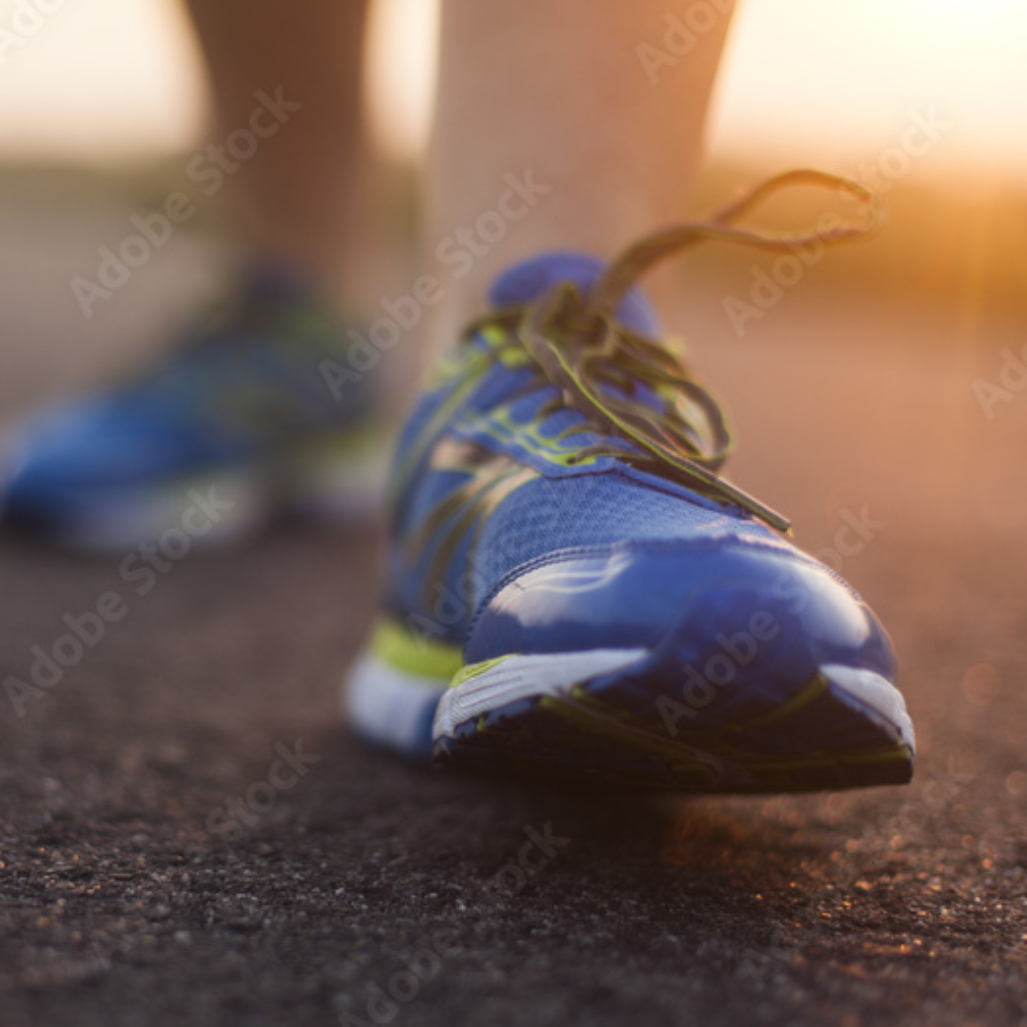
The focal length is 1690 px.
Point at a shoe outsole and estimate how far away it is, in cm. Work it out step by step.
Position in the image: (641, 725)
Edges: (346, 705), (912, 741)
Span in pixels = sqrt((912 - 346)^2 + (741 - 705)^2) = 567 px
Actual span ≈ 12.6 cm
Depth = focal length * actual span / span in pixels = 1690 * 12.6 / 567 = 37.6 cm
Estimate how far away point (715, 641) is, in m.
0.36
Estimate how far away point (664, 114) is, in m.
0.51
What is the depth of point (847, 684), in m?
0.37
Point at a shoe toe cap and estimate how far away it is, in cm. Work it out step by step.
Position in the image: (684, 609)
Edges: (487, 605), (876, 621)
Span in pixels = sqrt((876 - 487)^2 + (621 - 605)^2) = 389 px
Actual span ≈ 8.7 cm
Depth = focal length * actual span / span in pixels = 1690 * 8.7 / 389 = 37.8 cm
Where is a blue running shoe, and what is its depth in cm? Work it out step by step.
Position in the image: (611, 560)
Edges: (493, 289), (729, 790)
Span in pixels = sqrt((729 - 493)^2 + (790 - 289)^2) = 554 px
Actual span ≈ 13.2 cm
Depth = focal length * actual span / span in pixels = 1690 * 13.2 / 554 = 40.3 cm
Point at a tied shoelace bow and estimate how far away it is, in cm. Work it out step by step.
Position in the image: (652, 370)
Edges: (578, 456), (821, 173)
Span in pixels = sqrt((821 - 578)^2 + (456 - 173)^2) = 373 px
Actual span ≈ 10.4 cm
Depth = focal length * actual span / span in pixels = 1690 * 10.4 / 373 = 47.1 cm
